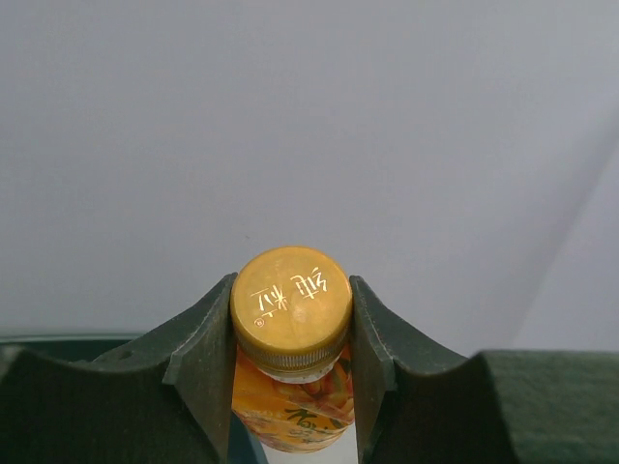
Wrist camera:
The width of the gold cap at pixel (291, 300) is 3.6 centimeters.
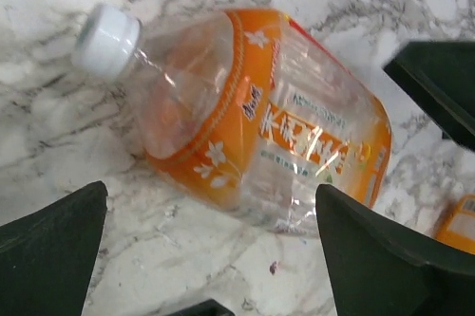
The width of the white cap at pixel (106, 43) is 2.1 centimeters.
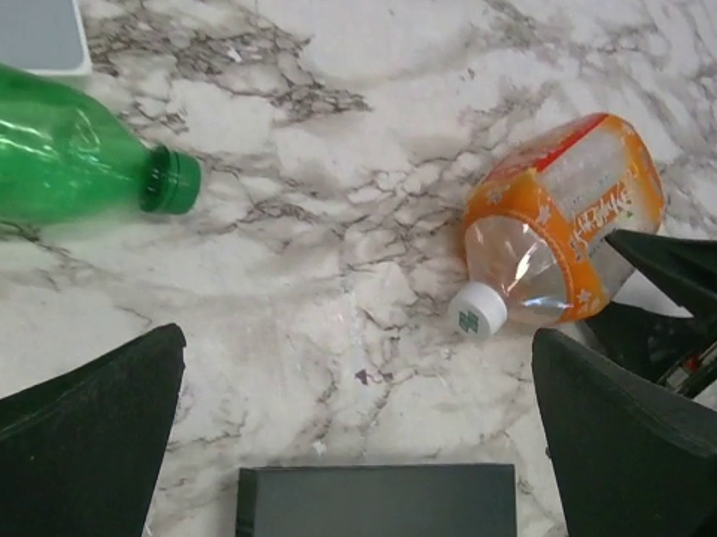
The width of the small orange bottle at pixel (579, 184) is 11.4 centimeters.
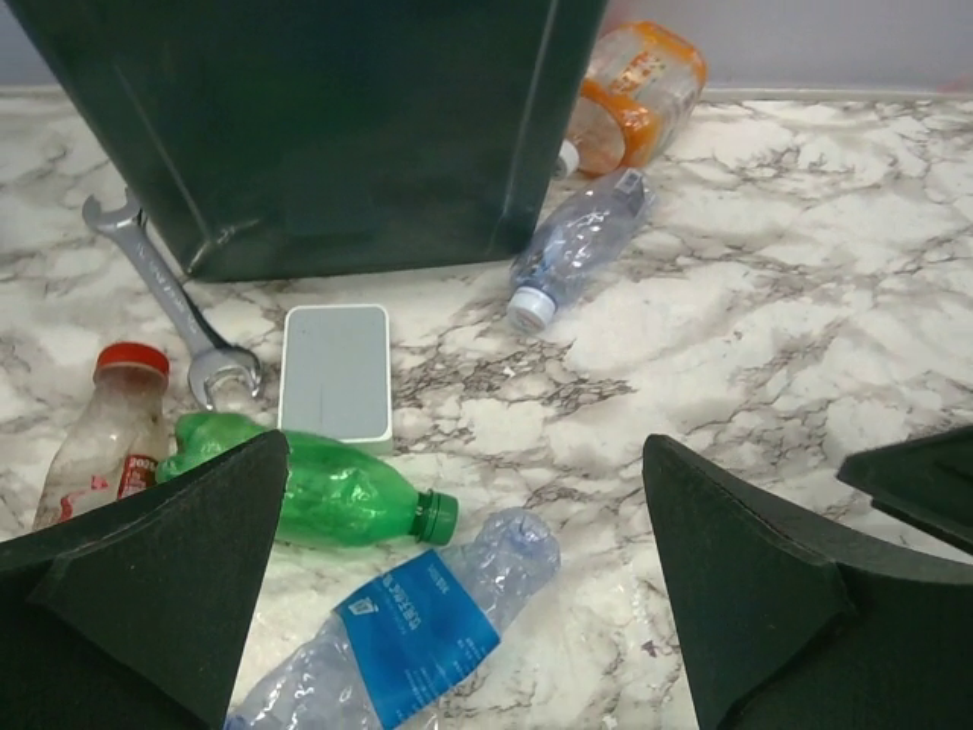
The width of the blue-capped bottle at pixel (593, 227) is 5.4 centimeters.
